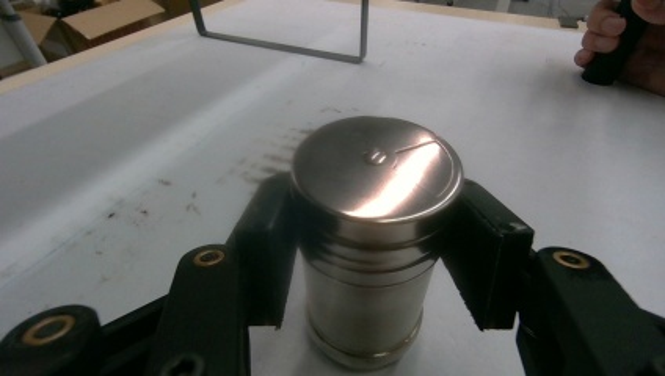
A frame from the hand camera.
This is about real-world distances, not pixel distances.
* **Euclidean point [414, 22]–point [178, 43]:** 11 inches
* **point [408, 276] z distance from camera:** 3 inches
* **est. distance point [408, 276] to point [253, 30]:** 16 inches
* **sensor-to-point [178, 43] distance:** 14 inches
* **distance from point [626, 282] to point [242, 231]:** 6 inches
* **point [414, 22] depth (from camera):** 16 inches
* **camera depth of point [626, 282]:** 6 inches
